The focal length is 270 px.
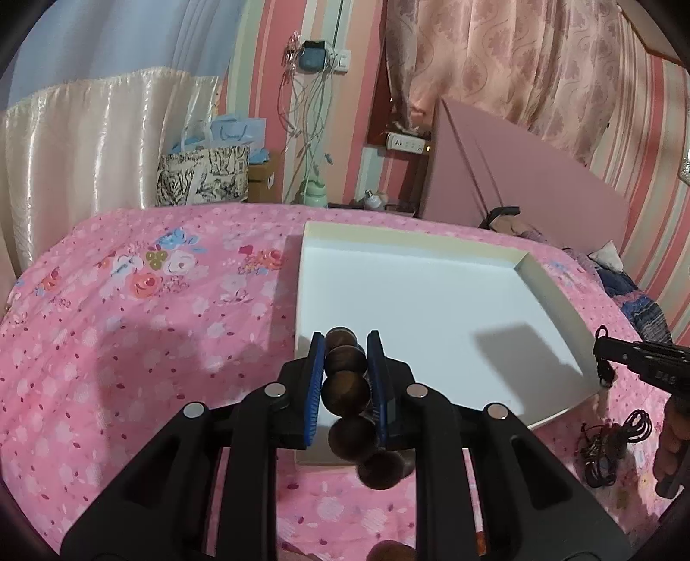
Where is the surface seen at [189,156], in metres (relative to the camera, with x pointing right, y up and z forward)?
(-0.350, 0.268, 0.486)

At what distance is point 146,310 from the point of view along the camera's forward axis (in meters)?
0.185

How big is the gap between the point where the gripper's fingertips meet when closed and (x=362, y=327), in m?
0.093

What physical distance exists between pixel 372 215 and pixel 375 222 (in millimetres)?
19

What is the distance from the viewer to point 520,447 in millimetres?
47

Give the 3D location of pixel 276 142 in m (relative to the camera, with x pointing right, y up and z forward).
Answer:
(-0.251, 0.488, 0.877)

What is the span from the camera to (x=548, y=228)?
1065 millimetres

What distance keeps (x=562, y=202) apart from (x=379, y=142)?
1.023 m

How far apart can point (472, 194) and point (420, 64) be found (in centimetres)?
55.0

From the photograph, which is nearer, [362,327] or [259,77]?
[362,327]

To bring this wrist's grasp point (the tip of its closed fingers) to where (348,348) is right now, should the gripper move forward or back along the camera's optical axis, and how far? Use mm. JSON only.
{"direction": "back", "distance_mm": 20}

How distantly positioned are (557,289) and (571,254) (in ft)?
2.659

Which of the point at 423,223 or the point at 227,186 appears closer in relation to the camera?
the point at 423,223

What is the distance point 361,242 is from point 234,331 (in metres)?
0.173

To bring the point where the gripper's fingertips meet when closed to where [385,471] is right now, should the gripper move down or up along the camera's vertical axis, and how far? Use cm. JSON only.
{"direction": "down", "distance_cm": 3.6}

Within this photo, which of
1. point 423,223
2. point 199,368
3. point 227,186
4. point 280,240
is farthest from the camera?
point 227,186

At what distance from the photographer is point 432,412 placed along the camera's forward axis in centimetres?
6.4

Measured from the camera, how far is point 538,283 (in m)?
0.306

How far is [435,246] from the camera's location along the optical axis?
0.316m

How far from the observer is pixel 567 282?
33.9cm

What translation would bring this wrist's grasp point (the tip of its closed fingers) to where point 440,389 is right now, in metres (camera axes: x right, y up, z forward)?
(0.074, -0.052, 0.050)

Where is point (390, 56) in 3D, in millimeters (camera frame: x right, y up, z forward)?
(158, 754, 683)

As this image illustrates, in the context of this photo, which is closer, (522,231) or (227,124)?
(227,124)

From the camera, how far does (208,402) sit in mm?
143

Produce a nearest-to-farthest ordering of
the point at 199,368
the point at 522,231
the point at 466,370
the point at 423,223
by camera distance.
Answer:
the point at 199,368 < the point at 466,370 < the point at 423,223 < the point at 522,231

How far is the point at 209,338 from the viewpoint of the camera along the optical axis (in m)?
0.183

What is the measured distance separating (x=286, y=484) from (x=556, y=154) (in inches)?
60.01
